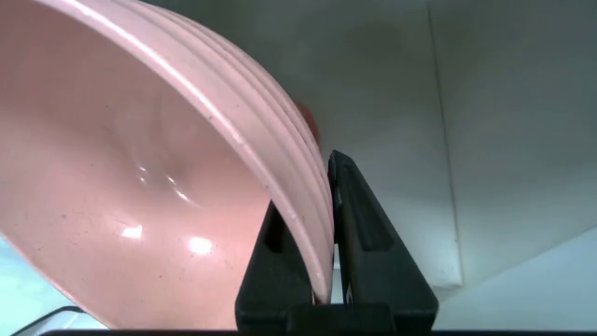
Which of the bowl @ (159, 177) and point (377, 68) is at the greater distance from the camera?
Point (377, 68).
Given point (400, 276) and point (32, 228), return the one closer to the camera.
Point (400, 276).
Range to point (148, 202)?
15.5cm.
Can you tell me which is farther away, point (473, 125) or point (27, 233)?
Point (473, 125).
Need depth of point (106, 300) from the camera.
13.9cm.
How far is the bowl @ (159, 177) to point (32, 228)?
5.5cm.
